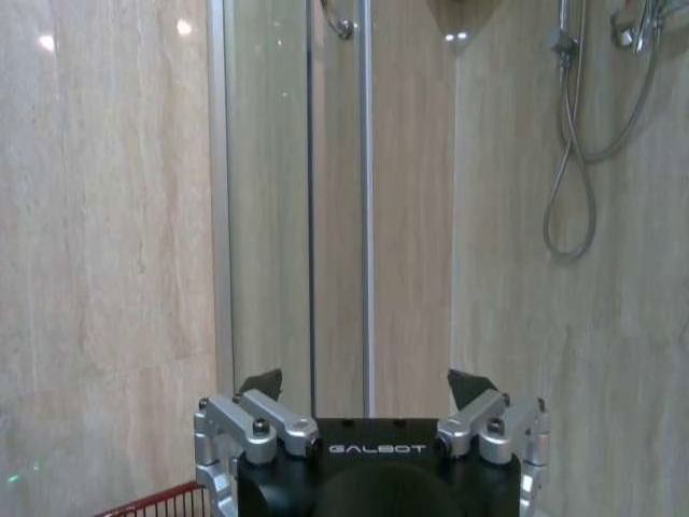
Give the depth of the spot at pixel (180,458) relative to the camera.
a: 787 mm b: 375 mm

a

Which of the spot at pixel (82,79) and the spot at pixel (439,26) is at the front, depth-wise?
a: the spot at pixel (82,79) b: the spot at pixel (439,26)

a

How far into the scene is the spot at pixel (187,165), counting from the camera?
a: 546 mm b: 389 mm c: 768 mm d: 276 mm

c

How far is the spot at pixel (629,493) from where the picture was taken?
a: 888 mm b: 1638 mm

a

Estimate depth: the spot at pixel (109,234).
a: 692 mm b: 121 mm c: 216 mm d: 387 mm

a

